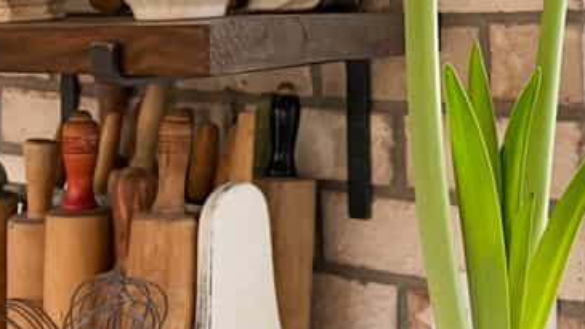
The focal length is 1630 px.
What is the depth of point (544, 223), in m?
1.095
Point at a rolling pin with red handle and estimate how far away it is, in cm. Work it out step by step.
Position in the image: (76, 222)
Edge pixels: (61, 324), (85, 111)
Size in the image = sqrt((85 - 61)^2 + (324 - 111)^2) = 214 px
True size ≈ 18.0 cm
Depth = focal length * true size / size in the image = 1630 * 18.0 / 214 = 137.1 cm
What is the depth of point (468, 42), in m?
1.357
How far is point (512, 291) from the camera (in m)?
1.084
